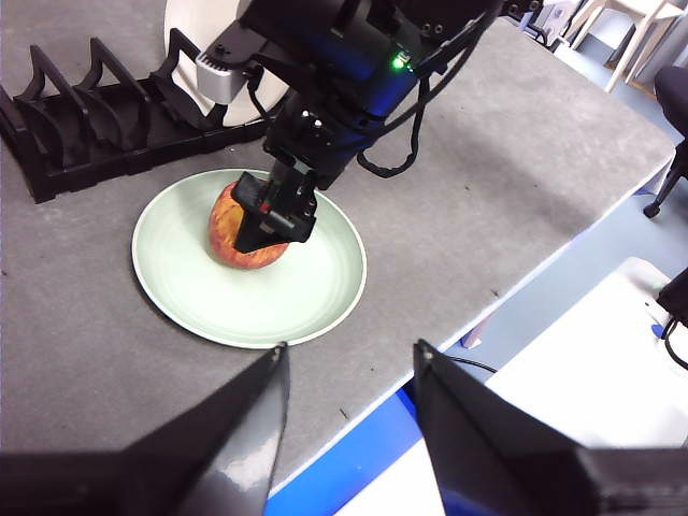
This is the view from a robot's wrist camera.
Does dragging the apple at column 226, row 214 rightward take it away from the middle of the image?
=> No
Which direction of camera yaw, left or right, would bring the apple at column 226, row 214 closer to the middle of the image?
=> Left
